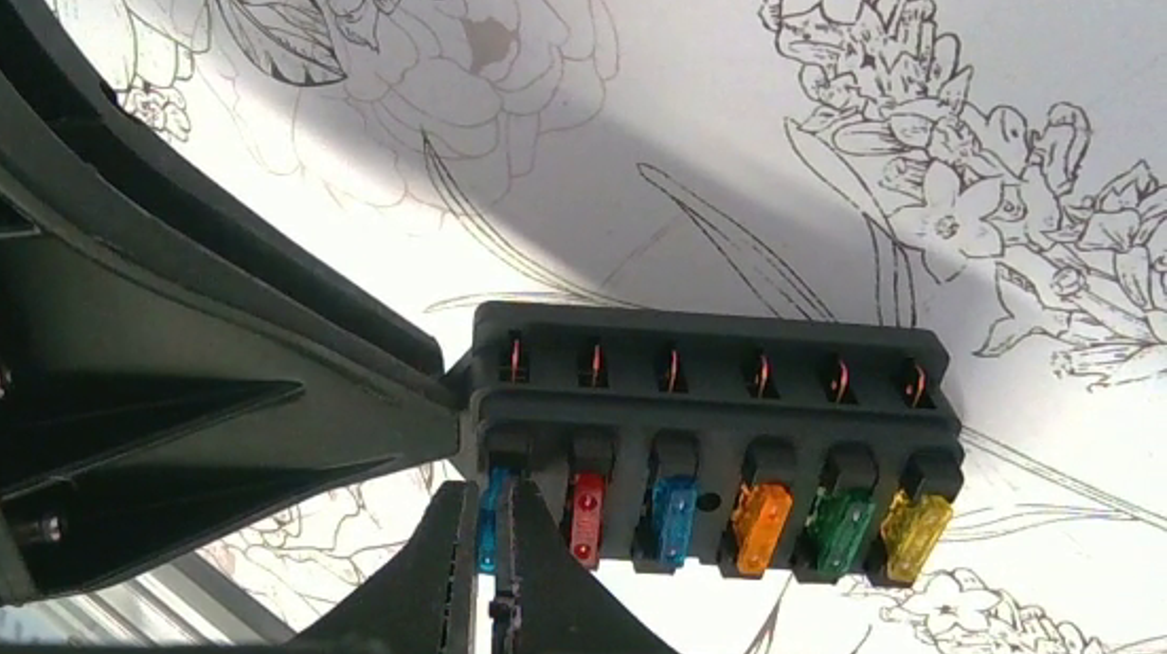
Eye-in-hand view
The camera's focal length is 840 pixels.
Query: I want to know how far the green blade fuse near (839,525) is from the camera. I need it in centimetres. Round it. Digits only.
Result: 15
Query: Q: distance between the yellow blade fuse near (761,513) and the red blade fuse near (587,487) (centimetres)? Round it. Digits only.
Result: 3
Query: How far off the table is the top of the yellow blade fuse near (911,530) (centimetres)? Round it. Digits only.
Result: 4
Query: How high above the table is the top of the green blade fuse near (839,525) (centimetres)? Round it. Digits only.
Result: 5
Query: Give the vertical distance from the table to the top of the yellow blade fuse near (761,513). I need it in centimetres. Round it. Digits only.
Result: 6
